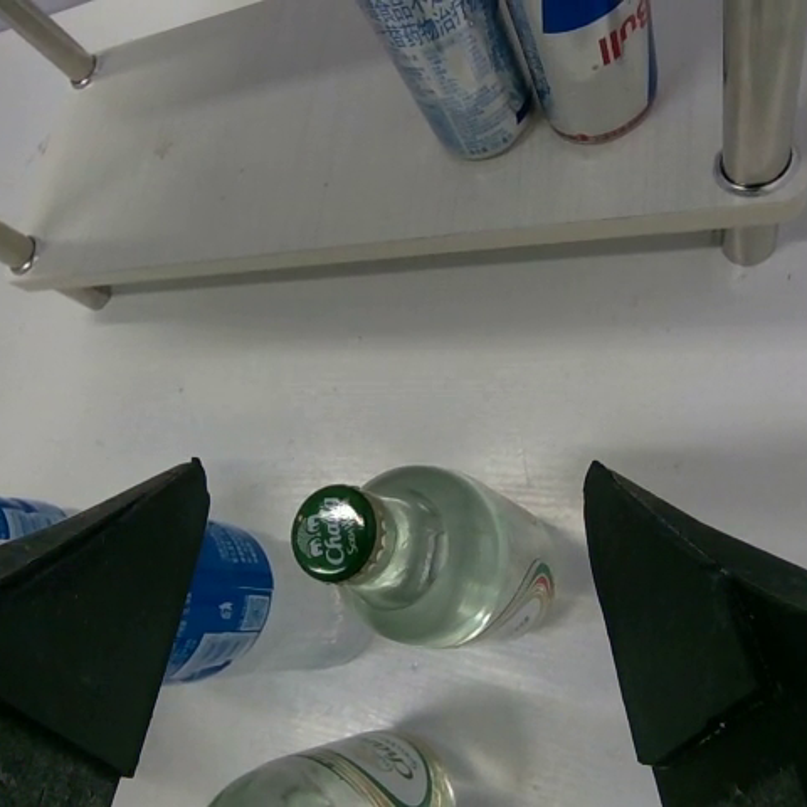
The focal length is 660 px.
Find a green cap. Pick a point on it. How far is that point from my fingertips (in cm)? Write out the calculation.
Where the fingertips would meet: at (391, 482), depth ≈ 14.9 cm
Green cap: at (337, 533), depth ≈ 18.1 cm
Forward = object depth − fingertip depth = 18.1 − 14.9 = 3.2 cm
Right of the fingertips ≈ -1.6 cm
Down from the fingertips ≈ 1.8 cm
Distance = √(forward² + right² + down²) = √(3.2² + (-1.6)² + 1.8²) = 4.0 cm
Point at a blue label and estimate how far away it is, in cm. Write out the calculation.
Location: (227, 601)
Edges: (208, 674), (247, 533)
Size in the image = √((247 − 208)² + (674 − 533)²) = 146 px
True size ≈ 5.5 cm
Depth = focal length × true size ÷ size in the image = 660 × 5.5 ÷ 146 = 24.9 cm
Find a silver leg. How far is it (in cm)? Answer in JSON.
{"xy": [37, 29], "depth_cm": 46.3}
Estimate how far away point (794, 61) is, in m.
0.21
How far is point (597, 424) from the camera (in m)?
0.33
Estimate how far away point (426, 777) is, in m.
0.28
